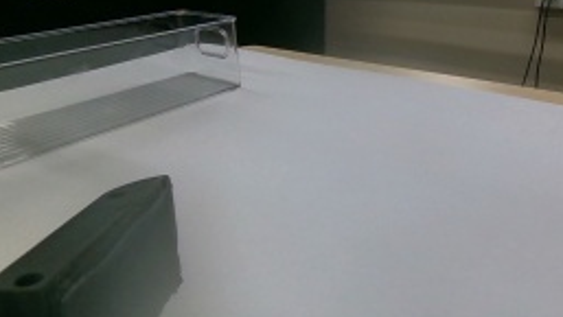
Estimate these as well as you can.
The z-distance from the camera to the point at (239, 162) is 36 cm.
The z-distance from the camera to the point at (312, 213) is 29 cm.
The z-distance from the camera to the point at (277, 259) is 25 cm.
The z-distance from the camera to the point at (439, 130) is 38 cm.
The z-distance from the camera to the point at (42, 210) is 32 cm.
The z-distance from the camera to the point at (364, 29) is 189 cm.
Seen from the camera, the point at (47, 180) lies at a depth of 36 cm.
